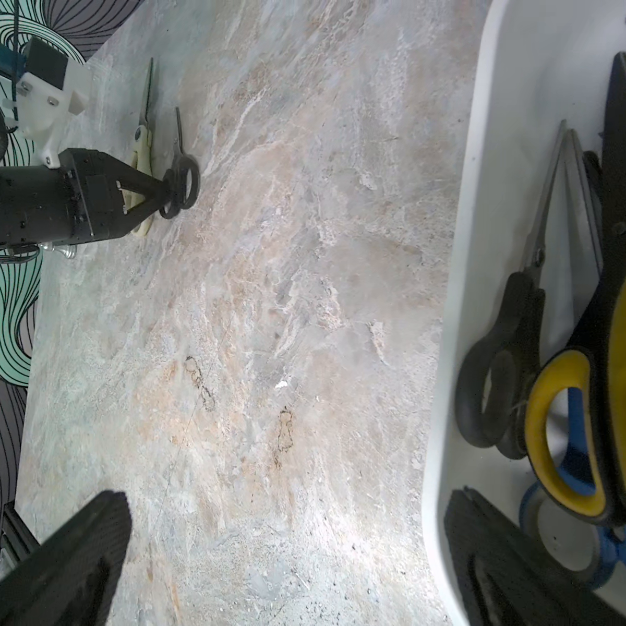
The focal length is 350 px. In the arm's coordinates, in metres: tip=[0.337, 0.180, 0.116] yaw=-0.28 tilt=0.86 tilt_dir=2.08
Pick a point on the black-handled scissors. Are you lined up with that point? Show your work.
Black-handled scissors: at (500, 368)
Where the gripper would land if it went straight down: (422, 432)
Offset right in the picture ≈ 0.043 m
Offset up in the picture ≈ 0.034 m
Picture right, in the arm's axes = (cos(yaw), sin(yaw)) = (cos(-0.28), sin(-0.28)) = (0.961, -0.276)
Picture up, in the arm's axes = (-sin(yaw), cos(yaw)) = (0.276, 0.961)
Move = offset right · picture right + offset up · picture up = 0.043 · (0.961, -0.276) + 0.034 · (0.276, 0.961) = (0.051, 0.021) m
Goal = tip + move = (0.337, 0.180) + (0.051, 0.021) = (0.388, 0.201) m
Length of the move = √(0.051² + 0.021²) = 0.055 m
Lined up (within 0.02 m)? 0.055 ≥ 0.02, so no
